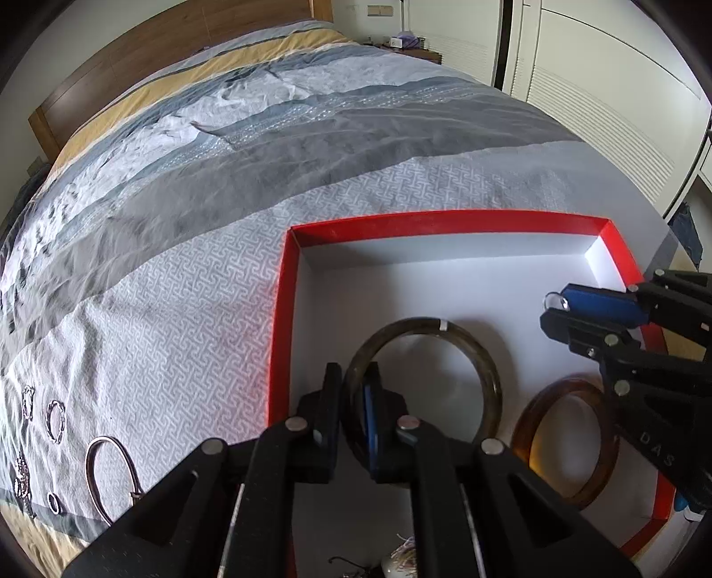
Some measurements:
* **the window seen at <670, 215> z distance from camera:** Not found.
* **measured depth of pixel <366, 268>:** 15 centimeters.
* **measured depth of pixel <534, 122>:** 26 centimeters.
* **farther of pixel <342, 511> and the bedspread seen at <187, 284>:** The bedspread seen at <187, 284>.
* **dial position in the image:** Not in this picture.
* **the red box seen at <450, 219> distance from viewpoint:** 12 centimeters.
